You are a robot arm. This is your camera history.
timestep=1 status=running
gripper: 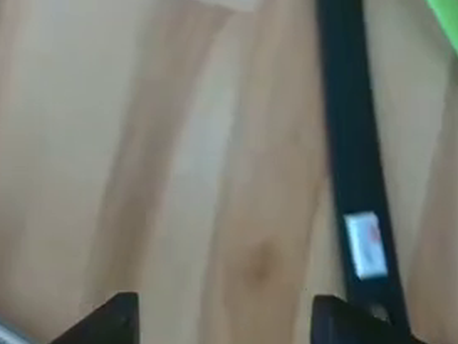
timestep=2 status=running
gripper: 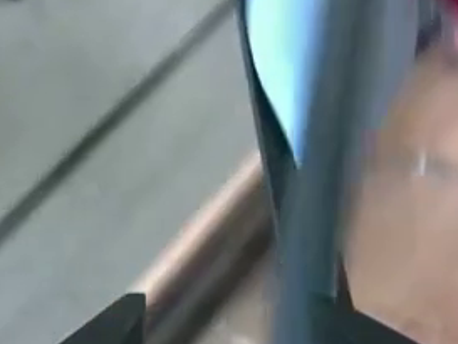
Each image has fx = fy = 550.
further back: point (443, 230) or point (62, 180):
point (62, 180)
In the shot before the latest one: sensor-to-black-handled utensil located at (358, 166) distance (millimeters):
225
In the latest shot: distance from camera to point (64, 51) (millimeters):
2123
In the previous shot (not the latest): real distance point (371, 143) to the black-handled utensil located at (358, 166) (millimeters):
11
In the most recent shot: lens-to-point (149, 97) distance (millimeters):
1814
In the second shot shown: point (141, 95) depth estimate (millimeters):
1831
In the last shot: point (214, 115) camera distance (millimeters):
1681
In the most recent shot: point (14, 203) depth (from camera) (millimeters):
1643
